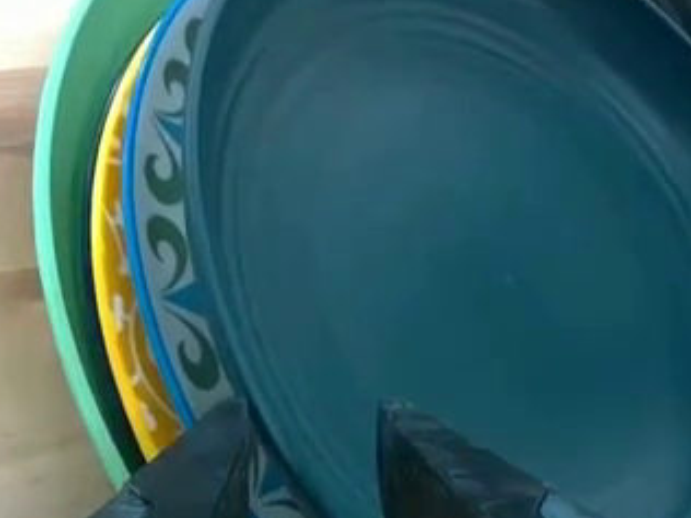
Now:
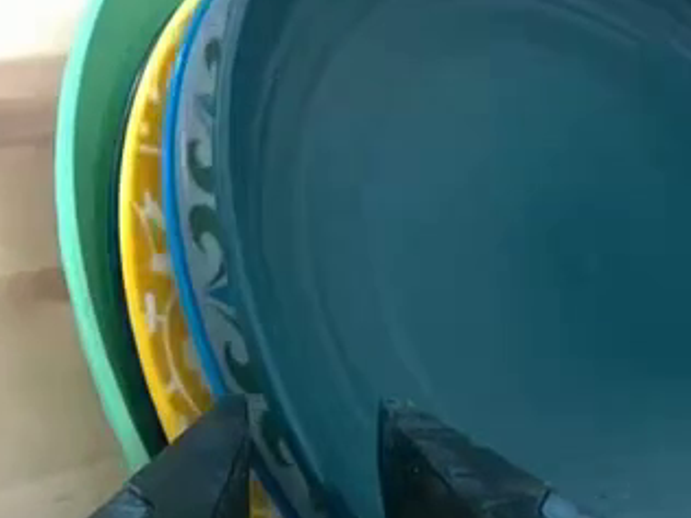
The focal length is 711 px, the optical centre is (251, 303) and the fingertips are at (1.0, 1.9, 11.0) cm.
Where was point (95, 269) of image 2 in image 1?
[68, 270]
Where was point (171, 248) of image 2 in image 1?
[130, 255]
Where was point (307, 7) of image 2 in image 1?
[265, 37]
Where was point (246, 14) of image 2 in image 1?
[212, 37]
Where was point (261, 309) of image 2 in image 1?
[230, 314]
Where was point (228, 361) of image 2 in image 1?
[181, 358]
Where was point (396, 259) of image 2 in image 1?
[342, 266]
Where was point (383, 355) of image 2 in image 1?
[327, 353]
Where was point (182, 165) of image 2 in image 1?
[140, 178]
